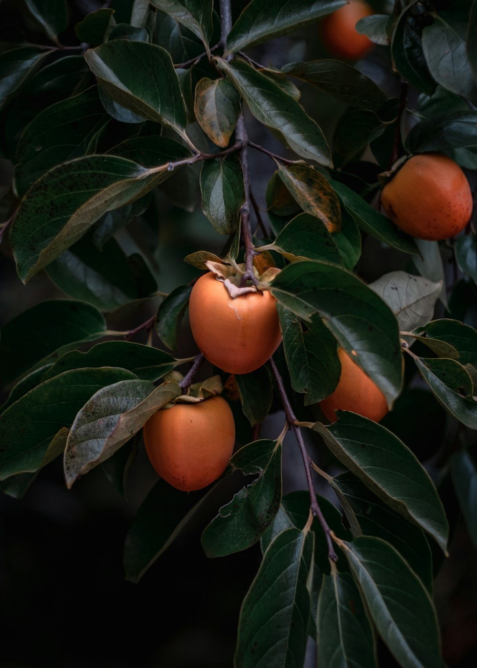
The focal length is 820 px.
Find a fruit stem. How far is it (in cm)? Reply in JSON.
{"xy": [305, 459], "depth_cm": 60.0}
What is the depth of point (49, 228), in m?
0.58
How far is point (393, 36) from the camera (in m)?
0.65
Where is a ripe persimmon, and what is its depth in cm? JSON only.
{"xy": [233, 325], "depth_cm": 53.9}
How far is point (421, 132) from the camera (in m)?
0.71
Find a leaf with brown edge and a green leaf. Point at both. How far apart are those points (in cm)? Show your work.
Leaf with brown edge: at (217, 109), depth ≈ 62.8 cm
Green leaf: at (347, 317), depth ≈ 51.9 cm
Gap in the image plane ≈ 18.2 cm
Depth gap = 62.8 − 51.9 = 10.9 cm
Total distance = √(gap in the image plane² + depth gap²) = √(18.2² + 10.9²) = 21.2 cm
